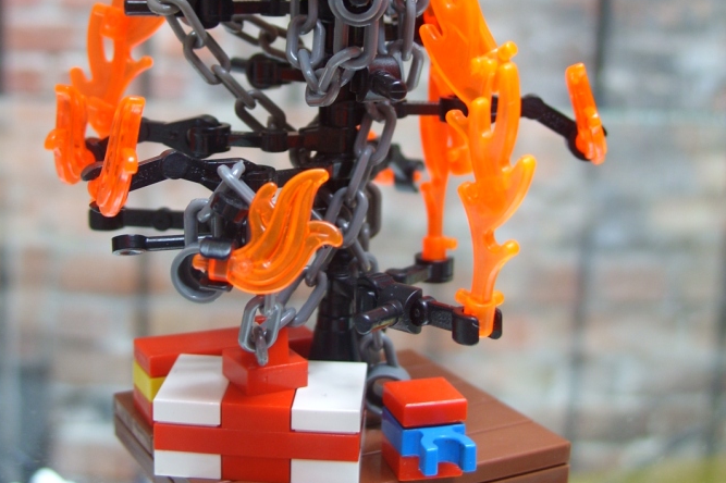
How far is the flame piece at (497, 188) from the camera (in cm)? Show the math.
Edges: (476, 59), (487, 336)
Actual size ~ 3.2 cm
Apparent size = sqrt((487 - 476)**2 + (336 - 59)**2) = 277 px
Focal length ~ 1220 px
Distance from the camera = focal length * actual size / apparent size = 1220 * 3.2 / 277 = 14.1 cm
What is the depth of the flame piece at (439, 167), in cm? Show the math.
Edges: (430, 66), (430, 262)
Actual size ~ 2.8 cm
Apparent size = 262 - 66 = 196 px
Distance from the camera = focal length * actual size / apparent size = 1220 * 2.8 / 196 = 17.4 cm
